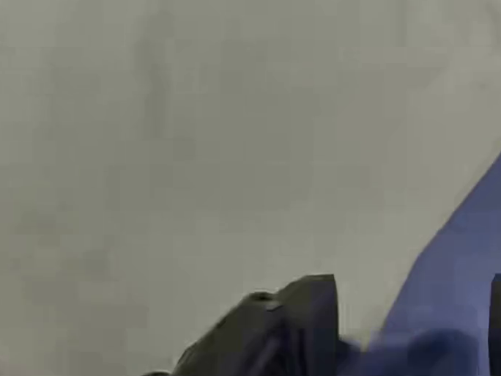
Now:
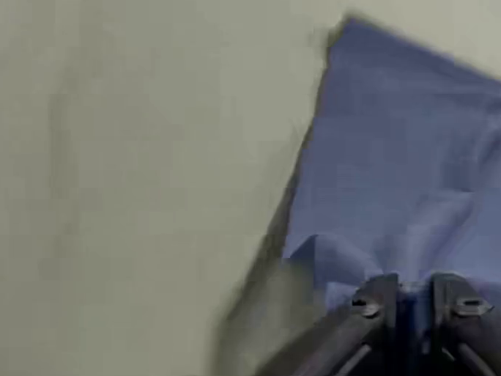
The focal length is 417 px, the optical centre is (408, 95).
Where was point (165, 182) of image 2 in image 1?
[278, 108]
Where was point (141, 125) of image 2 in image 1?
[246, 53]
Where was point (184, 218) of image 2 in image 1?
[304, 143]
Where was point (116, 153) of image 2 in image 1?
[220, 84]
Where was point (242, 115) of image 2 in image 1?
[355, 33]
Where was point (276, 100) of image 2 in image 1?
[388, 15]
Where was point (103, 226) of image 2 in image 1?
[213, 161]
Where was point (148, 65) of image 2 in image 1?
out of view
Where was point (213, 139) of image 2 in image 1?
[326, 59]
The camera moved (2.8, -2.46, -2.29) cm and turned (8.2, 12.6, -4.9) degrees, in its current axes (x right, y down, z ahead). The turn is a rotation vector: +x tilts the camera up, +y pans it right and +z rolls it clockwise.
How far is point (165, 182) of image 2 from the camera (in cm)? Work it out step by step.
In image 1: (278, 108)
Lens distortion: too large to triangulate
Depth ≈ 23.1 cm
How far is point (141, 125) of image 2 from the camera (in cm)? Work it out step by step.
In image 1: (246, 53)
Lens distortion: too large to triangulate
Depth ≈ 25.5 cm
